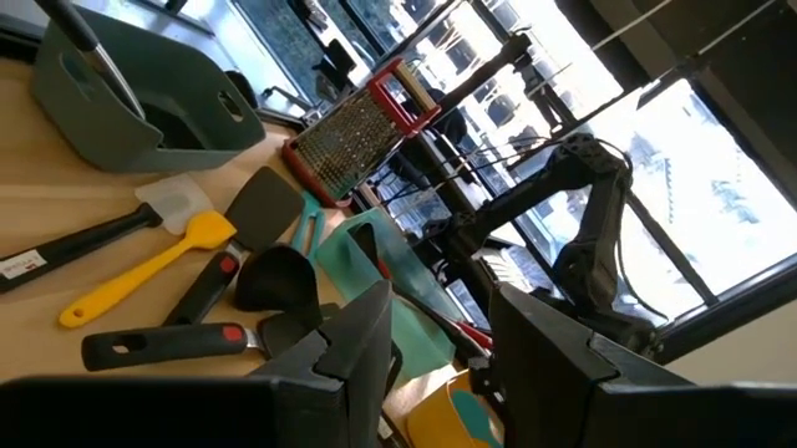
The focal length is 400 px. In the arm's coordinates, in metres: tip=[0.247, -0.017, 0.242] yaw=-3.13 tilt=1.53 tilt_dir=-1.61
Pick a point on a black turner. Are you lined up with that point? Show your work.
Black turner: pixel (267, 205)
Where the gripper would land if lowered straight down: below the picture
Offset right in the picture ~ -0.019 m
Offset up in the picture ~ 0.383 m
Picture right, in the arm's axes = (cos(yaw), sin(yaw)) = (cos(-3.13), sin(-3.13)) = (-1.000, -0.012)
Picture up, in the arm's axes = (-sin(yaw), cos(yaw)) = (0.012, -1.000)
Move = offset right * picture right + offset up * picture up = -0.019 * (-1.000, -0.012) + 0.383 * (0.012, -1.000) = (0.024, -0.383) m
Target = tip + move = (0.247, -0.017) + (0.024, -0.383) = (0.271, -0.400) m
Length of the move = sqrt(0.024**2 + (-0.383)**2) = 0.384 m
Lined up (within 0.02 m)? 0.384 >= 0.02, so no
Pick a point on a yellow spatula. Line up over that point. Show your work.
Yellow spatula: pixel (208, 230)
Where the gripper would land if lowered straight down: below the picture
Offset right in the picture ~ -0.044 m
Offset up in the picture ~ 0.295 m
Picture right, in the arm's axes = (cos(yaw), sin(yaw)) = (cos(-3.13), sin(-3.13)) = (-1.000, -0.012)
Picture up, in the arm's axes = (-sin(yaw), cos(yaw)) = (0.012, -1.000)
Move = offset right * picture right + offset up * picture up = -0.044 * (-1.000, -0.012) + 0.295 * (0.012, -1.000) = (0.048, -0.294) m
Target = tip + move = (0.247, -0.017) + (0.048, -0.294) = (0.295, -0.311) m
Length of the move = sqrt(0.048**2 + (-0.294)**2) = 0.298 m
Lined up already (within 0.02 m)? 0.298 >= 0.02, so no
